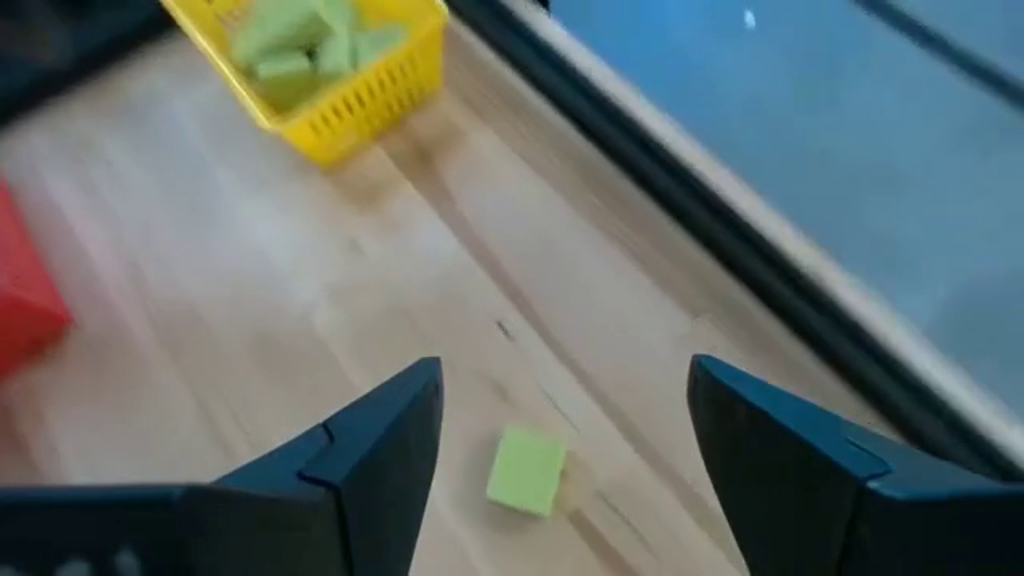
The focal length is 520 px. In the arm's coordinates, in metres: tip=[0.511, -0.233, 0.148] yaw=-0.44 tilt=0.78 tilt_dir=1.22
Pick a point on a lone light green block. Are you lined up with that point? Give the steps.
Lone light green block: pixel (525, 471)
Spot straight below the gripper: (574, 456)
Offset right in the picture ≈ -0.022 m
Offset up in the picture ≈ -0.008 m
Picture right, in the arm's axes = (cos(yaw), sin(yaw)) = (cos(-0.44), sin(-0.44)) = (0.905, -0.426)
Picture up, in the arm's axes = (-sin(yaw), cos(yaw)) = (0.426, 0.905)
Move = offset right × picture right + offset up × picture up = -0.022 × (0.905, -0.426) + (-0.008) × (0.426, 0.905) = (-0.023, 0.002) m
Target = tip + move = (0.511, -0.233) + (-0.023, 0.002) = (0.488, -0.231) m
Distance to move = √((-0.023)² + 0.002²) = 0.023 m
Lined up (within 0.02 m)? 0.023 ≥ 0.02, so no
